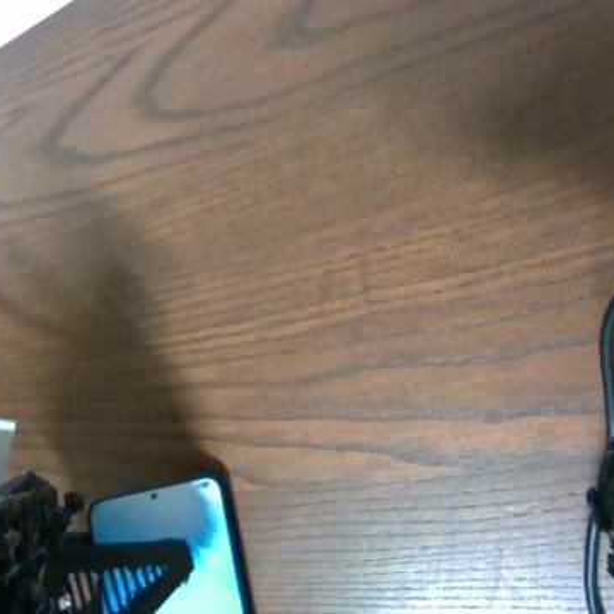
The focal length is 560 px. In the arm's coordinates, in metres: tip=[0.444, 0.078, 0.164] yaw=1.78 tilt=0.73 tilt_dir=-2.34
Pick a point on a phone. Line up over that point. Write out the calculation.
Phone: at (181, 510)
Where the gripper would land: (477, 438)
Gap right in the picture: about -0.158 m
Gap up in the picture: about -0.045 m
Picture right, in the arm's axes = (cos(yaw), sin(yaw)) = (cos(1.78), sin(1.78)) = (-0.208, 0.978)
Picture up, in the arm's axes = (-sin(yaw), cos(yaw)) = (-0.978, -0.208)
Move = gap right * picture right + gap up * picture up = -0.158 * (-0.208, 0.978) + (-0.045) * (-0.978, -0.208) = (0.077, -0.145) m
Goal = tip + move = (0.444, 0.078) + (0.077, -0.145) = (0.521, -0.067) m
Length of the move = sqrt(0.077^2 + (-0.145)^2) = 0.164 m
Lined up before moving (within 0.02 m)? 0.164 >= 0.02, so no
